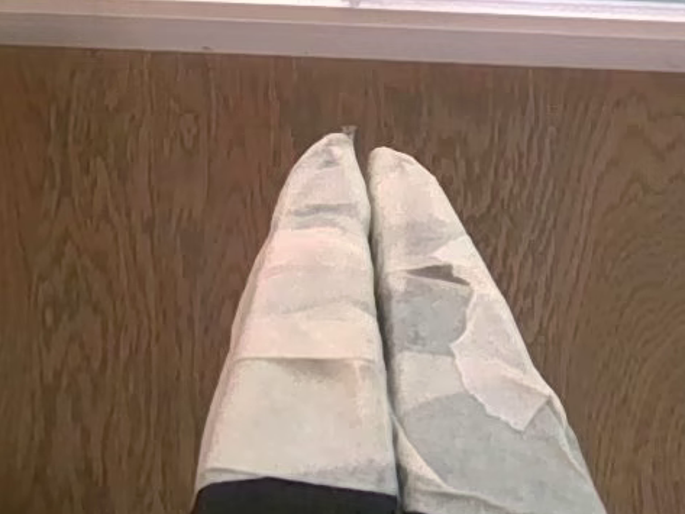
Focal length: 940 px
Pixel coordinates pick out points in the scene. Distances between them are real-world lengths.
### What distance is there between the spot at column 684, row 356 and the spot at column 136, row 468? Reply in plain English.
Going straight from the spot at column 684, row 356 to the spot at column 136, row 468 covers 421 mm.

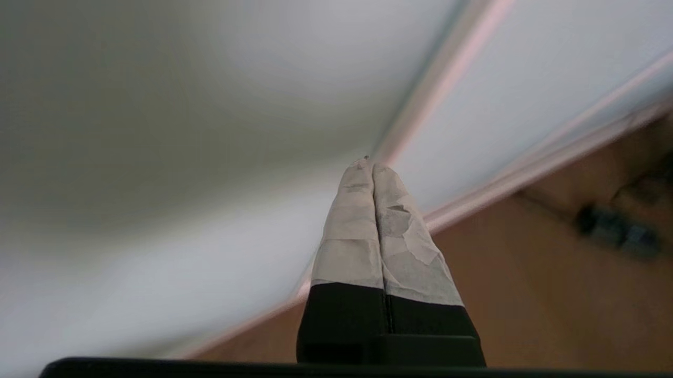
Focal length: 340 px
### What distance is there between the spot at column 548, row 184 and the spot at column 638, row 319? Reply in plain English.
Going straight from the spot at column 548, row 184 to the spot at column 638, row 319 covers 474 mm.

